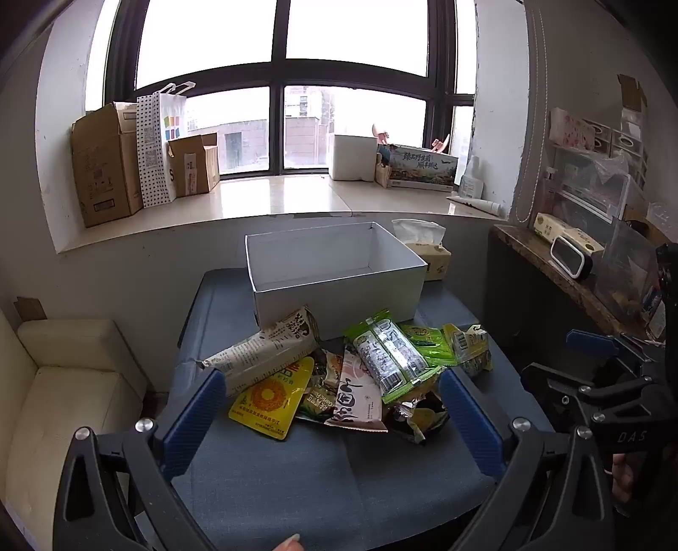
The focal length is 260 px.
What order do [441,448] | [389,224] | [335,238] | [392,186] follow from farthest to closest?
[392,186] → [389,224] → [335,238] → [441,448]

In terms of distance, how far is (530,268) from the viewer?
2.835ft

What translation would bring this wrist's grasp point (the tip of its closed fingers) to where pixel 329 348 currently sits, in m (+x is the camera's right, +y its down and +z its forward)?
(-0.008, 0.055, 0.291)

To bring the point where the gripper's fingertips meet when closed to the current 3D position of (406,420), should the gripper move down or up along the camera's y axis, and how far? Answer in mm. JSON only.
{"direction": "down", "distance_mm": 118}

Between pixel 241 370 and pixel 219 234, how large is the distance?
38.4 centimetres

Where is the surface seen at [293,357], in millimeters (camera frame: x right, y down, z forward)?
(-57, 88, 349)

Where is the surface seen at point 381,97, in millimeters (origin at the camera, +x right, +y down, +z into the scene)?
(209, -880, 914)

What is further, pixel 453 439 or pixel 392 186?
pixel 392 186

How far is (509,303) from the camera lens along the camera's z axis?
0.959 metres

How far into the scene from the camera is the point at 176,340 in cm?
71.3

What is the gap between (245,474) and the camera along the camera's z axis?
0.798 ft

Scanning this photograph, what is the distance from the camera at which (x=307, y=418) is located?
30.6cm

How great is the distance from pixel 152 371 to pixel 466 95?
1673mm

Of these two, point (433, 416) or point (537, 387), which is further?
point (433, 416)

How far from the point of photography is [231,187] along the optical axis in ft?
2.733

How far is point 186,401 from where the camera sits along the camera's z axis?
82mm

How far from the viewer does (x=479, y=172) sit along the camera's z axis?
2.568ft

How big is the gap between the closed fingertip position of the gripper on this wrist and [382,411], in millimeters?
187

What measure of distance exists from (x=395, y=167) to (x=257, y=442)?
919 mm

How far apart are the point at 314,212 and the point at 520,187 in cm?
67.3

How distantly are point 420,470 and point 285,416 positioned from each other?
7.33 inches

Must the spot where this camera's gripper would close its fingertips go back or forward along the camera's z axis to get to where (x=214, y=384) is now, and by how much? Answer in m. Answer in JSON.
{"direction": "back", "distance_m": 0.031}

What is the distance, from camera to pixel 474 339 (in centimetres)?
35.4

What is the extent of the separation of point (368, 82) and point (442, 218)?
0.719 metres

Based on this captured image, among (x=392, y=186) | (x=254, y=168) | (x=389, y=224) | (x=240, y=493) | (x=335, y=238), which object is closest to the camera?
(x=240, y=493)

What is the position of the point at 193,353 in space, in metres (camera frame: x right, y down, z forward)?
(-0.241, 0.101, 0.390)

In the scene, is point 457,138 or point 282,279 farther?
point 457,138
